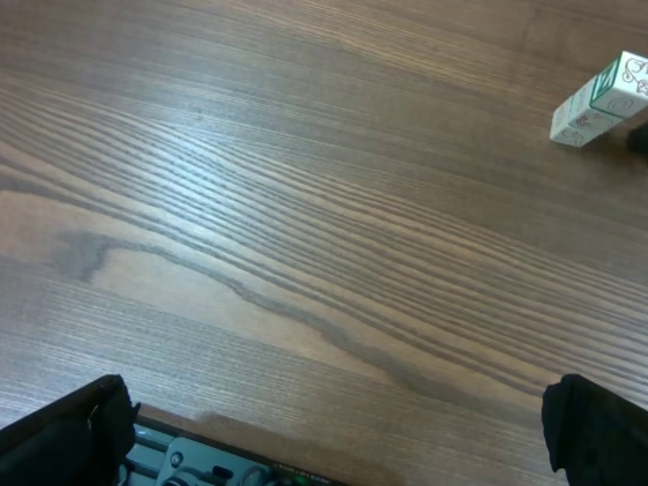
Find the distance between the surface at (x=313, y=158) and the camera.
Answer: 38.4 cm
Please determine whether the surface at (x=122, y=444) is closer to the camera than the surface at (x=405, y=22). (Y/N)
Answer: Y
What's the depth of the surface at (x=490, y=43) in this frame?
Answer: 39.6 cm
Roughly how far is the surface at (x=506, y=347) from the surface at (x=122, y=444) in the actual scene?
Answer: 32.4 cm
